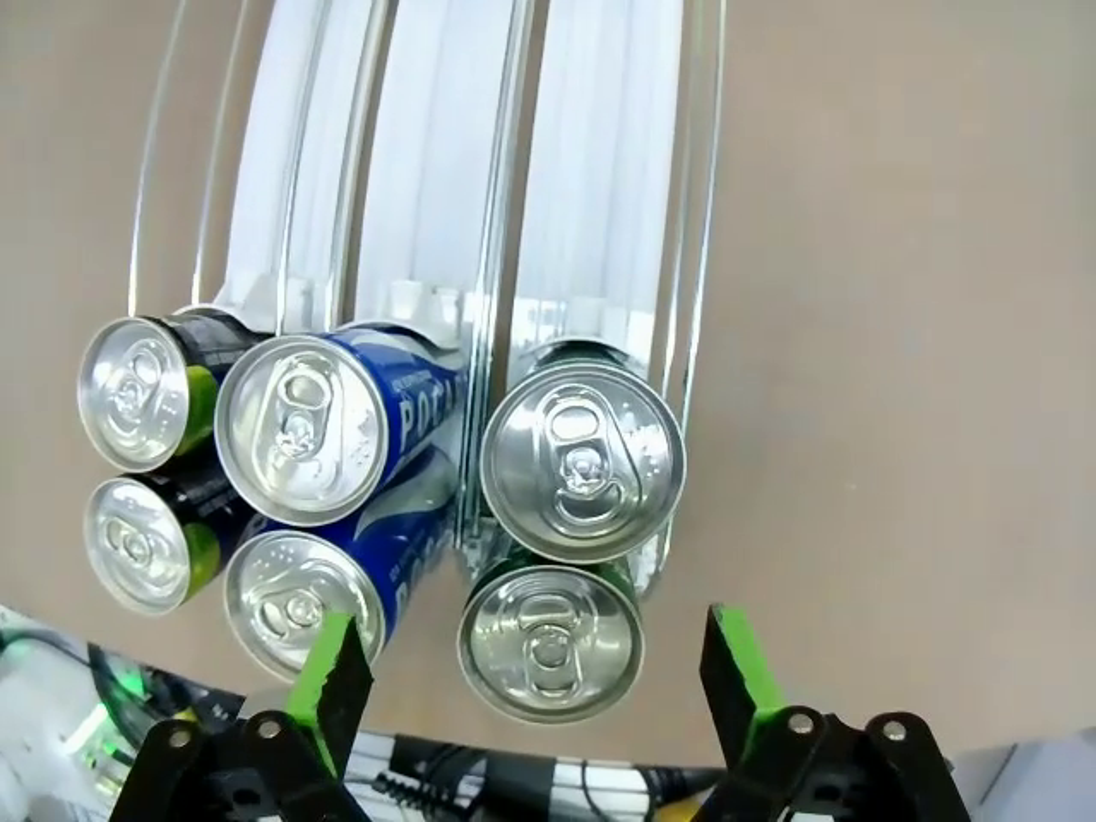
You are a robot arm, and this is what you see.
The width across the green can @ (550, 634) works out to 0.05 m.
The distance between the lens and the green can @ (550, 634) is 0.16 m.
